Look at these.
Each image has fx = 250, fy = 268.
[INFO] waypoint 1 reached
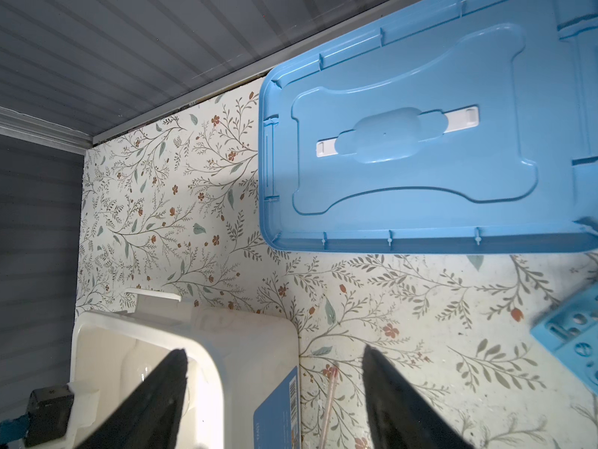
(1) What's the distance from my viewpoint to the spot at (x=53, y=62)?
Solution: 38.6 cm
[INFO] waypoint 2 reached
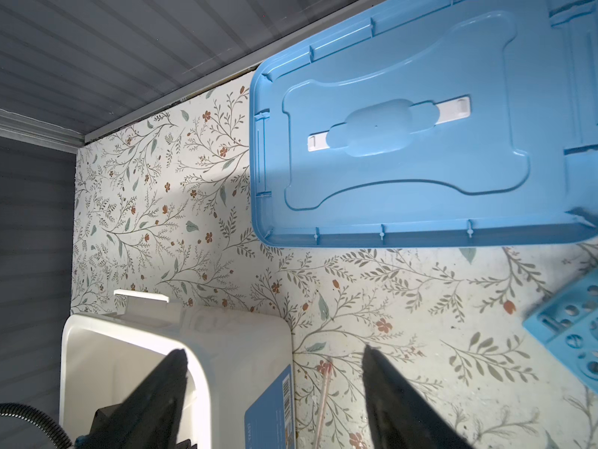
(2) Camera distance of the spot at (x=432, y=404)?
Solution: 26.3 cm
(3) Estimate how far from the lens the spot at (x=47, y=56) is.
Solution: 36.9 cm
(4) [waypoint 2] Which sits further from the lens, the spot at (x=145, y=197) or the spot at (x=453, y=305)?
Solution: The spot at (x=145, y=197)
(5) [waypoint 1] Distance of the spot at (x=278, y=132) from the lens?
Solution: 35.7 cm
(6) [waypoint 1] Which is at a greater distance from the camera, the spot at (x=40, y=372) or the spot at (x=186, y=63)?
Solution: The spot at (x=40, y=372)
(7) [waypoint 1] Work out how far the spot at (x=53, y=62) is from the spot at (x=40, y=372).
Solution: 68.2 cm
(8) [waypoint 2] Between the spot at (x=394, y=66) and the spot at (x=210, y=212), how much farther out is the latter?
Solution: 11.9 cm
